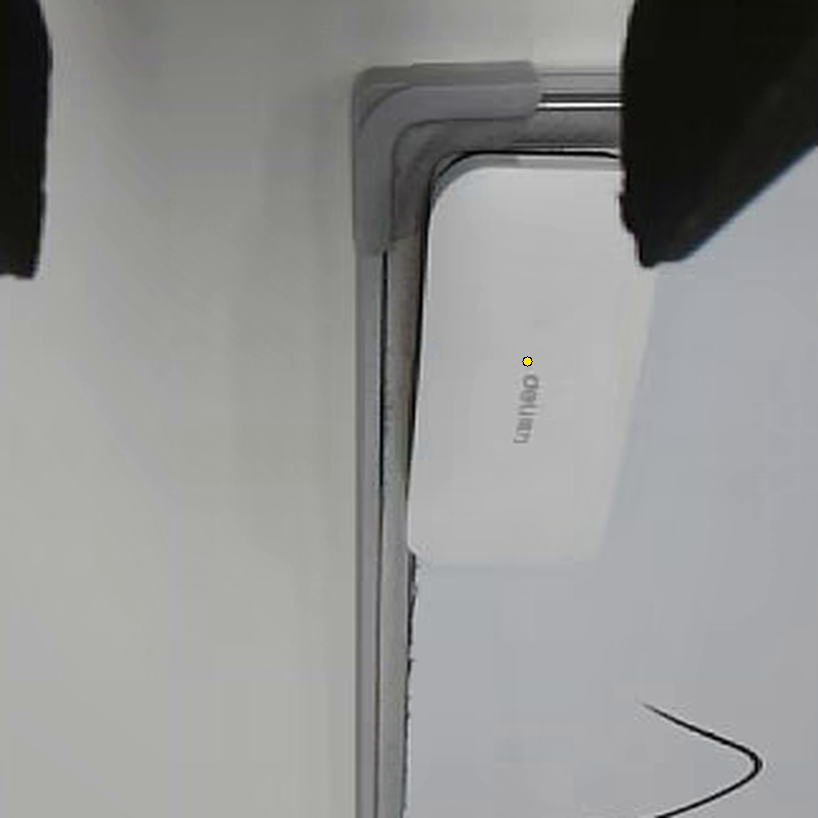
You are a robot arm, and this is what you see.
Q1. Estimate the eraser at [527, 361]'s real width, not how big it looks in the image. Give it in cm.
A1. 6.2cm

